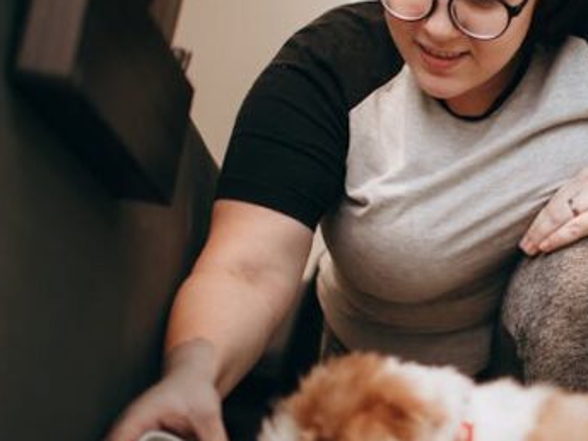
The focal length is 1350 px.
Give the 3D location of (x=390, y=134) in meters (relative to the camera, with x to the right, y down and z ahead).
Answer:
(0.12, -0.11, 1.65)

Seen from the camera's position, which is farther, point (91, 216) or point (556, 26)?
point (556, 26)

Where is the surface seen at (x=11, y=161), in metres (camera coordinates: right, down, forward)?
(-0.23, -0.05, 1.15)

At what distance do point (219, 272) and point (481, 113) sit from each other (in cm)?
40

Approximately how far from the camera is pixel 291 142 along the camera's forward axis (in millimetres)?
1604

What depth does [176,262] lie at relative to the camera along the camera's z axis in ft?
5.57

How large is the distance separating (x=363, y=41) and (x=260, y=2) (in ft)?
9.08

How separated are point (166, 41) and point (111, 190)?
0.56 ft

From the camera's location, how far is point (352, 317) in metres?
1.84

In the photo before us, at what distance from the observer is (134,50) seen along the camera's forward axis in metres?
1.27

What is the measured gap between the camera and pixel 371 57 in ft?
5.72

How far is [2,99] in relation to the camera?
44.7 inches

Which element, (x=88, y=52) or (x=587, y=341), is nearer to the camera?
(x=88, y=52)

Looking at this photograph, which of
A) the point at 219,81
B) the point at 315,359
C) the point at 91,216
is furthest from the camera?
the point at 219,81

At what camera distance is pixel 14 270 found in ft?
3.80

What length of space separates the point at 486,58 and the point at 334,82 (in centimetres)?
24

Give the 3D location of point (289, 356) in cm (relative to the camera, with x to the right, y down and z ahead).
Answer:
(-1, 21, 214)

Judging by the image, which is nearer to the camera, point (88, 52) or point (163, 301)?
point (88, 52)

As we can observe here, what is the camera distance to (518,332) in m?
1.51

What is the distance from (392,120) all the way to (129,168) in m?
0.45

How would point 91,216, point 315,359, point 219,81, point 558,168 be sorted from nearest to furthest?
point 91,216, point 558,168, point 315,359, point 219,81

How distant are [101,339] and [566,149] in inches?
23.0

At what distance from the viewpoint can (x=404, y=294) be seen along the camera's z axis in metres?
1.68
